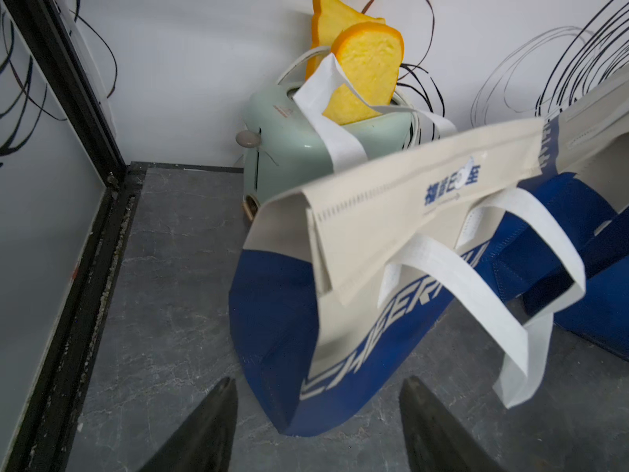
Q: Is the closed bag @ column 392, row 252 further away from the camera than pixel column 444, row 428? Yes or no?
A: Yes.
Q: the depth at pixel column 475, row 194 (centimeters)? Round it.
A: The depth of pixel column 475, row 194 is 15cm.
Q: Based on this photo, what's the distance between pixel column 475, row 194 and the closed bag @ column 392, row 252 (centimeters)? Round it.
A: The estimated distance from the closed bag @ column 392, row 252 to pixel column 475, row 194 is 8cm.
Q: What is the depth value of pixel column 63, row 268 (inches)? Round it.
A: Relative to the camera, pixel column 63, row 268 sits at a depth of 13in.
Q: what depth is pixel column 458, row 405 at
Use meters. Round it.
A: From the lens, pixel column 458, row 405 is about 0.31m away.
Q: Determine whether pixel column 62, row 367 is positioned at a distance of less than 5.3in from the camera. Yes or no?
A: No.
